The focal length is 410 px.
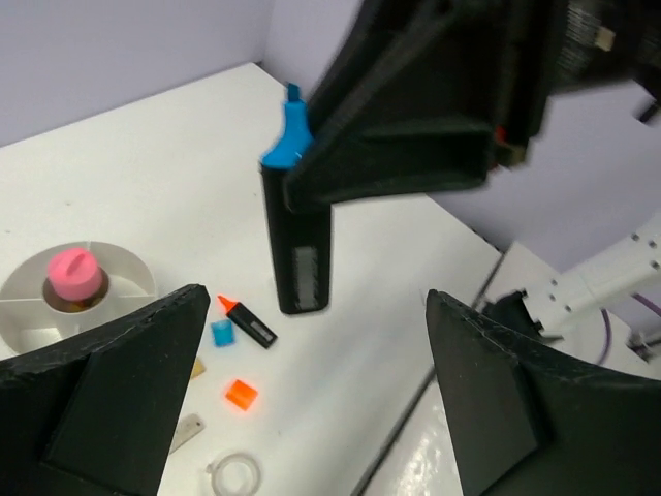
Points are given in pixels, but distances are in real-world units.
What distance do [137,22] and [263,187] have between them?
0.669 meters

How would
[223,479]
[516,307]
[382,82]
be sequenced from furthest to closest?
[516,307] > [223,479] > [382,82]

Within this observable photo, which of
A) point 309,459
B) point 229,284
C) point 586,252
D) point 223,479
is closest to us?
point 223,479

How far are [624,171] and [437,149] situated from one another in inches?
25.94

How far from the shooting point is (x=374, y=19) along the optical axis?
0.153 m

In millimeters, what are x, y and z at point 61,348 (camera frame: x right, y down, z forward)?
(-59, 21, 88)

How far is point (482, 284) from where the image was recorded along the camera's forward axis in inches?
29.28

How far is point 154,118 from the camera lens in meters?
0.734

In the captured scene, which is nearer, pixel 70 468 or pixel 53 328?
pixel 70 468

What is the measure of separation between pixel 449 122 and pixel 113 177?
2.031ft

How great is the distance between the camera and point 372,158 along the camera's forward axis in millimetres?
151

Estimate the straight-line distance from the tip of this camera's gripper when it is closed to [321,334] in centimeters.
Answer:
44.7

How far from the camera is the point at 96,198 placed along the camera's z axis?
23.63 inches

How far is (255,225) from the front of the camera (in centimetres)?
66.2

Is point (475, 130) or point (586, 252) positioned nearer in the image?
point (475, 130)

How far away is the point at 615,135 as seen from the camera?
63.0 centimetres

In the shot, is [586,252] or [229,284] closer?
[229,284]

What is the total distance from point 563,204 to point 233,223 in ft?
1.928

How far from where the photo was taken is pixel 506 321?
0.542 m

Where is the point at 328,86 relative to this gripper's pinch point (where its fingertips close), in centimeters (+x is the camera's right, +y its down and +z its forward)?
(0.5, -7.9, 0.2)

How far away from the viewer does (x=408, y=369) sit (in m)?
0.596

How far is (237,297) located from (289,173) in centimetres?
46.0

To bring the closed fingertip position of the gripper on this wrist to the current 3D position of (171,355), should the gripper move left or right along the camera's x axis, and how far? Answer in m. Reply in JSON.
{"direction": "left", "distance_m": 0.041}

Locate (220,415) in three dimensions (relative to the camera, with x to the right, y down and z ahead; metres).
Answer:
(-0.132, 0.196, 0.482)

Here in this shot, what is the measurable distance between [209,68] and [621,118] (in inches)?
29.86

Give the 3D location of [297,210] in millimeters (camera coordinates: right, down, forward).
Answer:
(-12, -15, 147)

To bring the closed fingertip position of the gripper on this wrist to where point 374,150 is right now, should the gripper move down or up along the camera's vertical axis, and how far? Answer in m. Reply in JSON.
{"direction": "up", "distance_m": 0.054}
